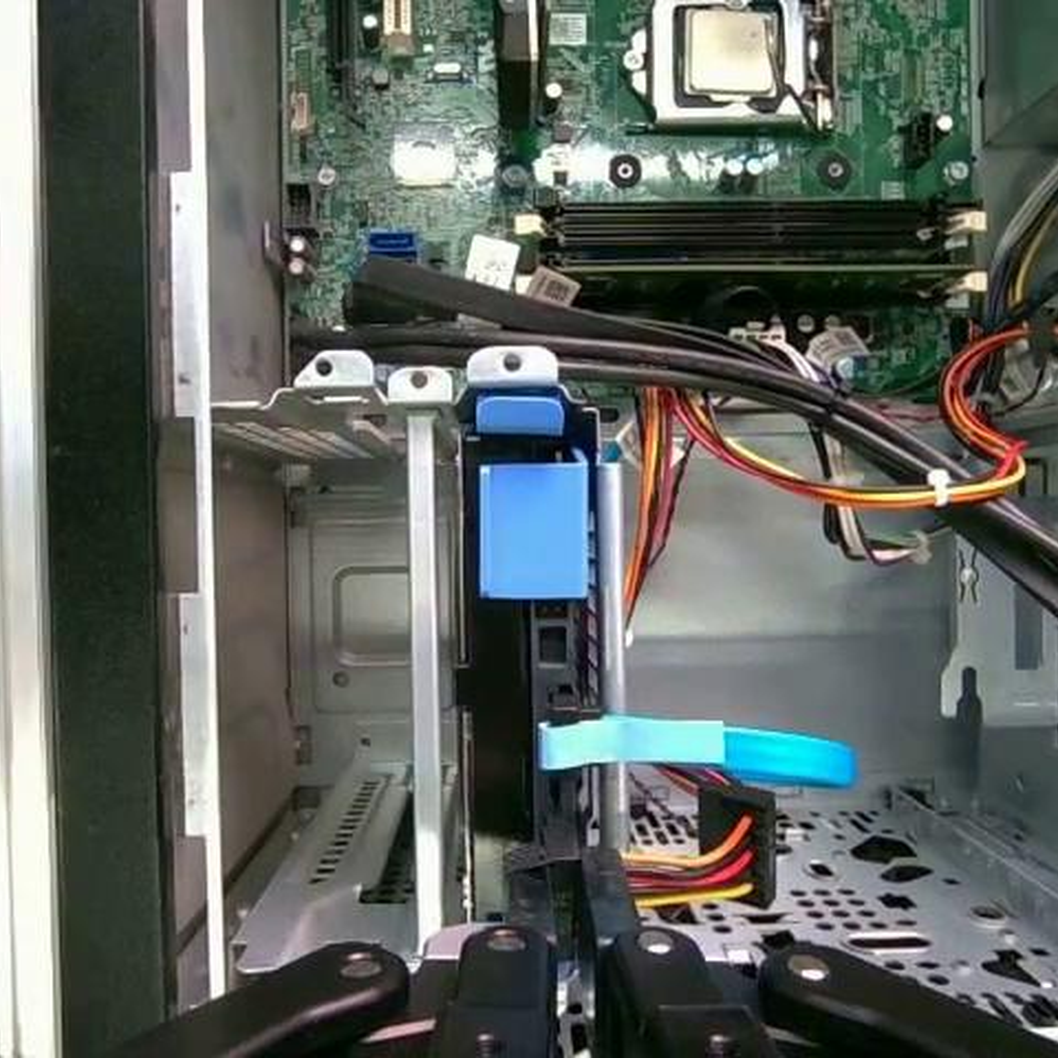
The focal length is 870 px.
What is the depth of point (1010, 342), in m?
0.279
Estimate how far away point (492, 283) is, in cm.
24.2
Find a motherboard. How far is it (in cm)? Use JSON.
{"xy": [724, 166], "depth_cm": 30.9}
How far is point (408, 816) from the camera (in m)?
0.272
